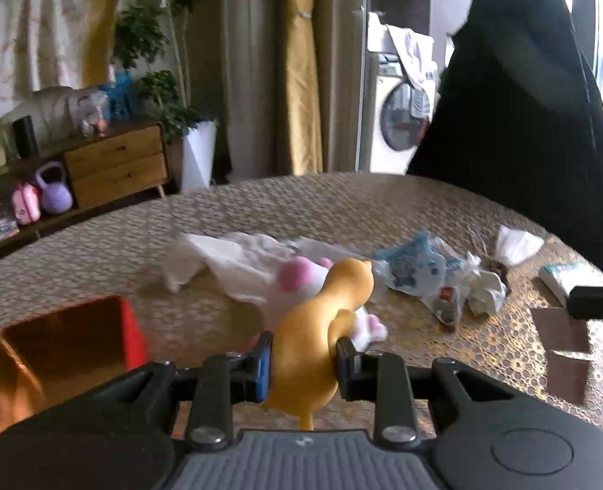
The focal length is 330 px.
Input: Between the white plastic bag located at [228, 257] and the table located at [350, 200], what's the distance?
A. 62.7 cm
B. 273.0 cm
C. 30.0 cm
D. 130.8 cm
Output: C. 30.0 cm
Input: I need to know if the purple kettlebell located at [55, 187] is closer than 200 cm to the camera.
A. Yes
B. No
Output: A. Yes
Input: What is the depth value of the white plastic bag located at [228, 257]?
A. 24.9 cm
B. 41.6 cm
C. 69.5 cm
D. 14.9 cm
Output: B. 41.6 cm
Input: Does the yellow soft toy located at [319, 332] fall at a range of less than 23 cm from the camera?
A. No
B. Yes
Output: B. Yes
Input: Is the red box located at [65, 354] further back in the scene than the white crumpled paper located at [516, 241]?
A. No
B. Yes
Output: A. No
